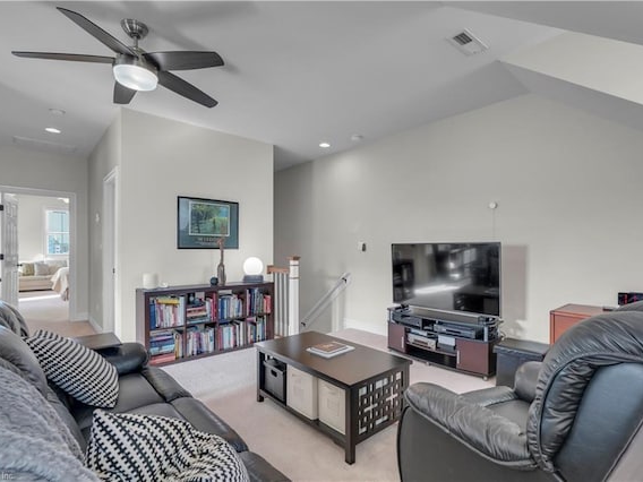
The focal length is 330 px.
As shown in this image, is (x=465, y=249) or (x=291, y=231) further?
(x=291, y=231)

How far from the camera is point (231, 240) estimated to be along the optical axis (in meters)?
4.37

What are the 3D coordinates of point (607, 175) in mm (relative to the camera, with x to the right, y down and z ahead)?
(2498, -568, 2774)

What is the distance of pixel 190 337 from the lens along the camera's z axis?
377cm

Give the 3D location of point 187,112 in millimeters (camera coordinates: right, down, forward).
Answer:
(-1458, -1404, 3700)

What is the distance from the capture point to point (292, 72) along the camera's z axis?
282 cm

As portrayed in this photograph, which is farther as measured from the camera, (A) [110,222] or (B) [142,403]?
(A) [110,222]

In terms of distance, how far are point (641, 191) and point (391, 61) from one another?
91.4 inches

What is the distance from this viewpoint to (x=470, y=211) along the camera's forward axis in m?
3.69

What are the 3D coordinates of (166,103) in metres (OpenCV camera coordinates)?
(-1.58, -1.41, 3.48)

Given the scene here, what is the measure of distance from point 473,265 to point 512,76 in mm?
1724

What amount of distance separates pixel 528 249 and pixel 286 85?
2837 mm

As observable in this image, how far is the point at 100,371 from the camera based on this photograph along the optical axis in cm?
174

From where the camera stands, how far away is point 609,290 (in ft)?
9.00

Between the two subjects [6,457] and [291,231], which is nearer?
[6,457]

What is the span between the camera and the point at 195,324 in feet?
12.6

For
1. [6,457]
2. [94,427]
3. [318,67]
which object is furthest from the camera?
[318,67]

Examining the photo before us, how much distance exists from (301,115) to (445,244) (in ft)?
7.02

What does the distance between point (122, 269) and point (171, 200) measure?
35.6 inches

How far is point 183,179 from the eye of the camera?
3997 mm

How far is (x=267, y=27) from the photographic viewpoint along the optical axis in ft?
7.35

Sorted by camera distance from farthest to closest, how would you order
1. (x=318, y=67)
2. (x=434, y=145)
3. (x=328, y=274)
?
(x=328, y=274), (x=434, y=145), (x=318, y=67)

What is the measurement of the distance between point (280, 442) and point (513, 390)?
1.41m
